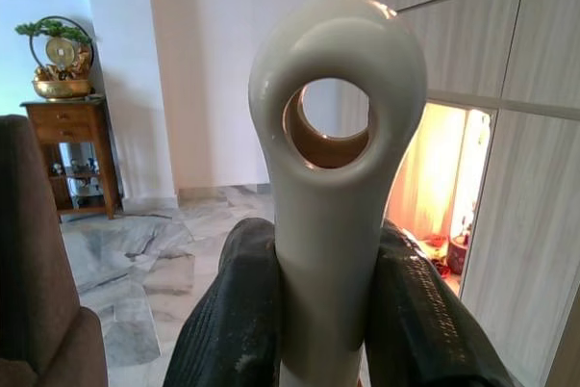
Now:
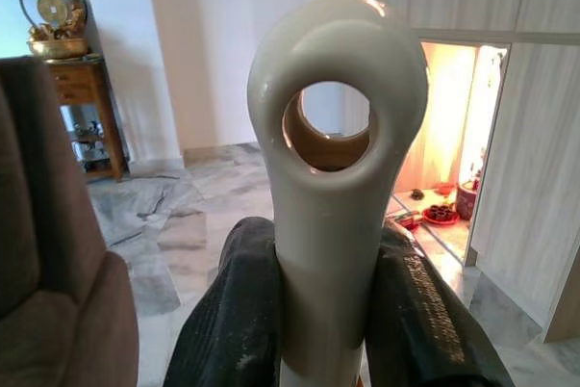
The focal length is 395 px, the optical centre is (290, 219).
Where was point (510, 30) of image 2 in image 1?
[496, 97]
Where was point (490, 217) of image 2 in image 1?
[479, 276]
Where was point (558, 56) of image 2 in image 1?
[542, 125]
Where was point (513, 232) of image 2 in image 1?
[502, 294]
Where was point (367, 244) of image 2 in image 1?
on the gripper
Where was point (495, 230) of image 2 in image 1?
[485, 291]
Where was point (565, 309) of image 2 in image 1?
[556, 380]
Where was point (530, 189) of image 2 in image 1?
[518, 252]
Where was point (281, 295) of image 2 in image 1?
on the gripper
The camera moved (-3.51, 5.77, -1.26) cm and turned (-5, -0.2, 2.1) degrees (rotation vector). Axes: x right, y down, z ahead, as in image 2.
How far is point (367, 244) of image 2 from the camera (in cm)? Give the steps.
In image 1: it moves with the camera, so can't triangulate
Depth by eye ≈ 7.2 cm
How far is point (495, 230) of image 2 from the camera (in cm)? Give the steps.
In image 1: (485, 291)
Lens distortion: small
Corrected for the turn = (485, 291) rotated by (5, 0.2, -2.1) degrees = (486, 249)
Parallax in y = 249 - 230 = 19 px
Pixels from centre = 249 - 219 = 30 px
Depth = (focal length · move down - pixels from centre · move ahead) / parallax = (395 · 5.77 - 30 · (-1.26)) / 19 = (2279.15 - (-37.8)) / 19 = 2316.95 / 19 = 121.9 cm
